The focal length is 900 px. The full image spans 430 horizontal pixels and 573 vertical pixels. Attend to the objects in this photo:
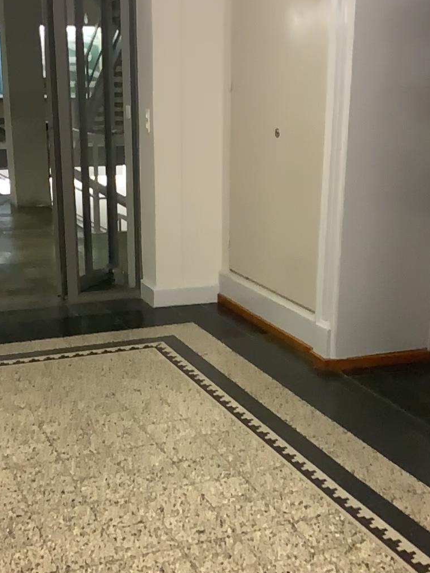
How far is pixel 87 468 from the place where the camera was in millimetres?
3413

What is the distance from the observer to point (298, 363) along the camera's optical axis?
4568 mm

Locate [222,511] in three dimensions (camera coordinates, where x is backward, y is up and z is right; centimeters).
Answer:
(-310, -79, 3)

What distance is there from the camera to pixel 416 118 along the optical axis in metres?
4.44

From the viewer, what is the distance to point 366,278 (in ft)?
14.8

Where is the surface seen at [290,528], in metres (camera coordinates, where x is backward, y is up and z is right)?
(-2.98, -0.82, 0.25)

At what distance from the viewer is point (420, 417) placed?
3.92m

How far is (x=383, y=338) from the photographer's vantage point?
4.65 metres

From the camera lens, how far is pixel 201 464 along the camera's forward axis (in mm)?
3463

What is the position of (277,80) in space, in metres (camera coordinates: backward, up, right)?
(-4.89, 1.11, 0.34)

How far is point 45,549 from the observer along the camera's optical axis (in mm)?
2827

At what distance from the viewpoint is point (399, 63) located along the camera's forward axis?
4.33 meters
